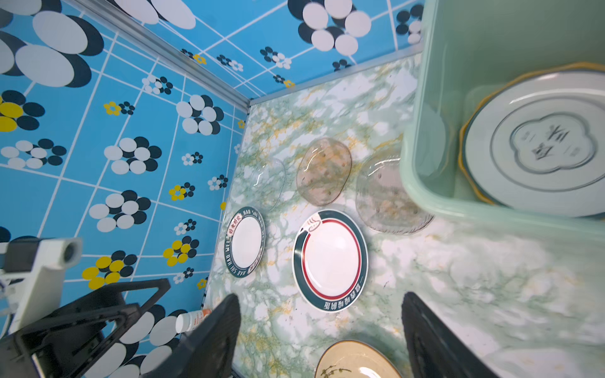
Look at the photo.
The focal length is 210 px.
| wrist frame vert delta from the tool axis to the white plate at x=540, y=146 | Up: 1.0 cm |
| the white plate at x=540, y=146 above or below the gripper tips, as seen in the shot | Above |
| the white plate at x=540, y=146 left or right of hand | Right |
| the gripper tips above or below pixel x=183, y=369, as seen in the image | Above |
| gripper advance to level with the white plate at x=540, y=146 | 19.5 cm |
